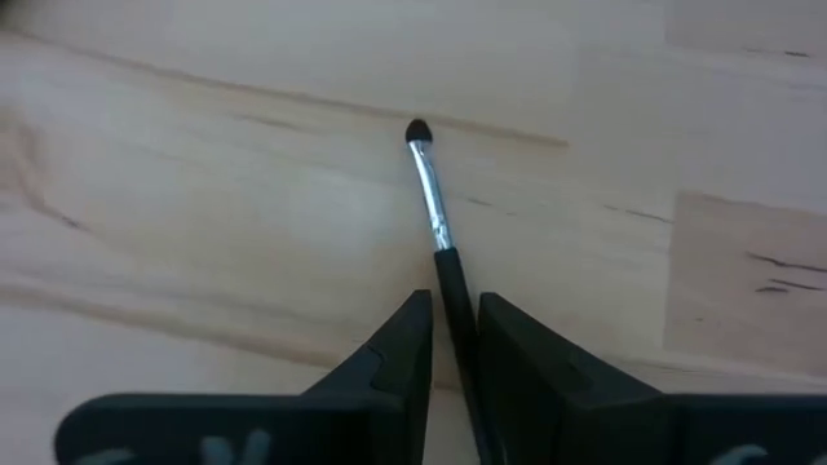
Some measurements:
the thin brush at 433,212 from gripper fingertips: 25 mm.
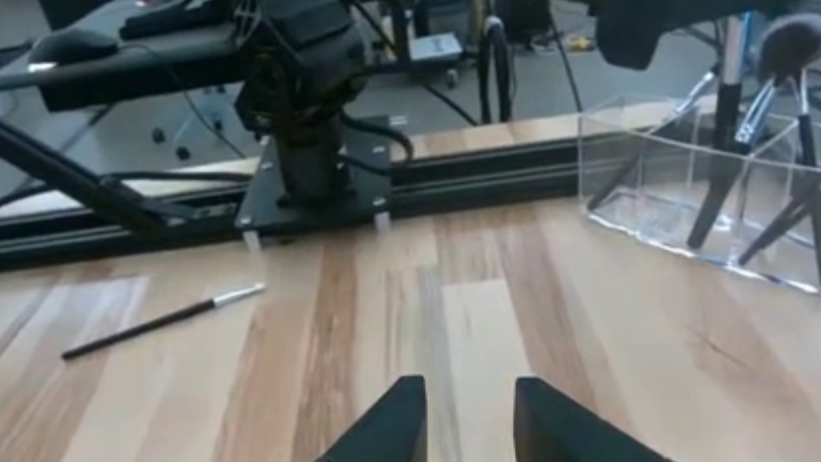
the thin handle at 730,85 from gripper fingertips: 378 mm.
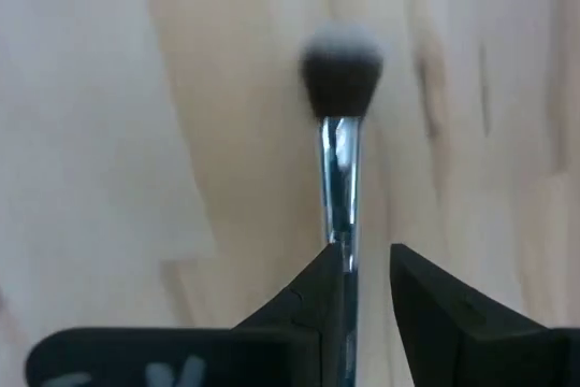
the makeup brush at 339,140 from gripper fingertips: 37 mm.
